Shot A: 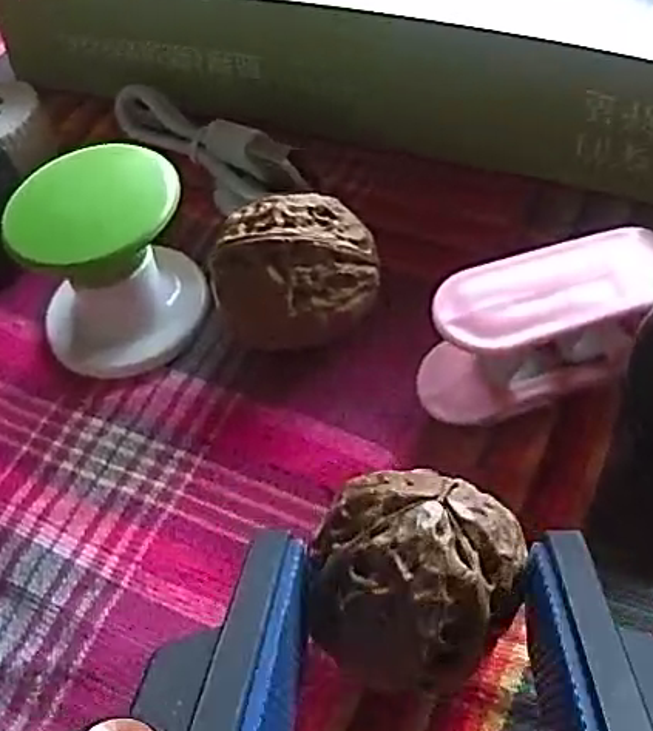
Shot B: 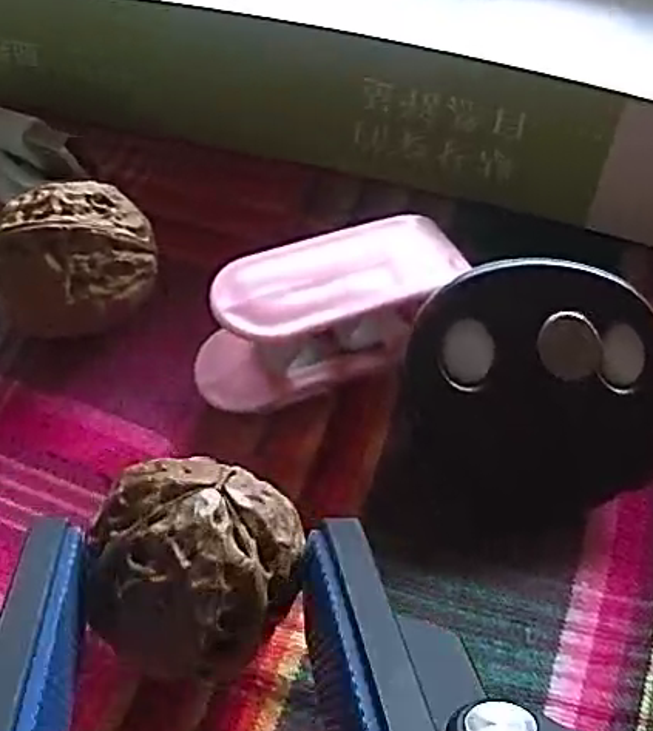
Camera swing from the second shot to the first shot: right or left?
left
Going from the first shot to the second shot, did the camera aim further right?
yes
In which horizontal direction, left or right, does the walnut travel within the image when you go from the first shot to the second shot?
left
